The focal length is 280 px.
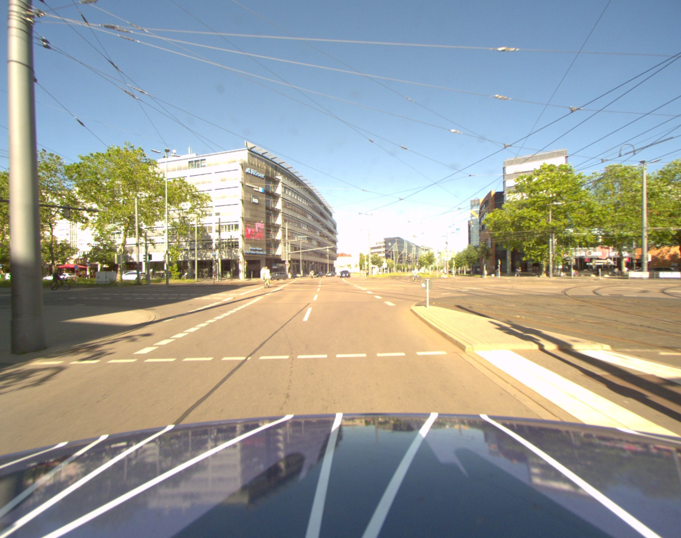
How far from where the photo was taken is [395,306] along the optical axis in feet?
40.7

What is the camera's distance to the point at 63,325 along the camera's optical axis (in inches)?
362

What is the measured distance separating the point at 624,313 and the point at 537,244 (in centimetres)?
5047

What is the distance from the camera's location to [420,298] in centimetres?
1553

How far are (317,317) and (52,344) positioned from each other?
274 inches

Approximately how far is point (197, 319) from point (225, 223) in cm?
4796

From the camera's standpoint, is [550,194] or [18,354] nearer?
[18,354]

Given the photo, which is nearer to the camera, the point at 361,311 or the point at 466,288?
the point at 361,311

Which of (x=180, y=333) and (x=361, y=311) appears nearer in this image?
(x=180, y=333)

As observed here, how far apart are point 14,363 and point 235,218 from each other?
166ft

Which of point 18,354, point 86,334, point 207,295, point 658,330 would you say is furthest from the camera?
point 207,295

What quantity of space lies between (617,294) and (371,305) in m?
14.9

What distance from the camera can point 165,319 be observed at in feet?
34.7

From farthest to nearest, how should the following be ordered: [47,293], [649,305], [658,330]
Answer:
[47,293], [649,305], [658,330]

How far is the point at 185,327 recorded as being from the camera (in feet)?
29.2

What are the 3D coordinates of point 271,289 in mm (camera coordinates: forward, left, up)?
(24149, 5994, -1742)

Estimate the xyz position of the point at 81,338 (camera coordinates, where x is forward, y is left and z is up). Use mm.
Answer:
(7531, 7015, -1883)

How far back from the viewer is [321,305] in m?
13.2

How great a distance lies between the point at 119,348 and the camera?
6.61 m

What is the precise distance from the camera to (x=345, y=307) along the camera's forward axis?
40.1 ft

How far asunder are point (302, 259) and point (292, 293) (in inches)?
1943

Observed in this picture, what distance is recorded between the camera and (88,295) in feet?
63.0

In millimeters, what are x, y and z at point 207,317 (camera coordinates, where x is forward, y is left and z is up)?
(10575, 5037, -1853)
